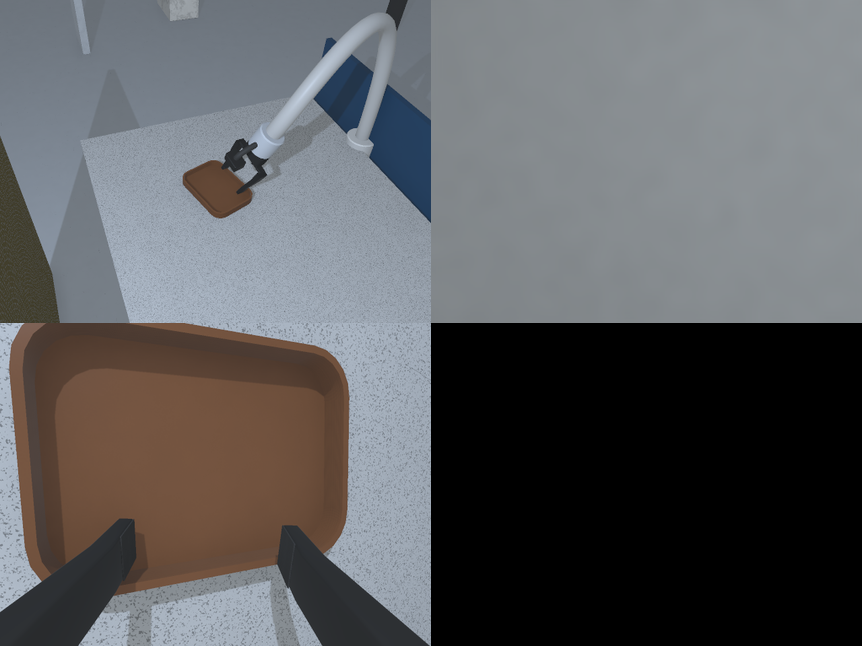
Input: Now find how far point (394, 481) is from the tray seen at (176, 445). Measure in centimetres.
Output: 18.4 cm
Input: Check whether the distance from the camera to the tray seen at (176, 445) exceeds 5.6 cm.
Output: Yes
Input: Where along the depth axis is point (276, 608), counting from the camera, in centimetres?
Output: 17.1 cm
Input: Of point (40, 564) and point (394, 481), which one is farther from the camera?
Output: Point (394, 481)
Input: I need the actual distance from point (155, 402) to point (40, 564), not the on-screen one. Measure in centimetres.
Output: 9.2 cm
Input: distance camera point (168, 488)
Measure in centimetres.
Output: 13.4 cm
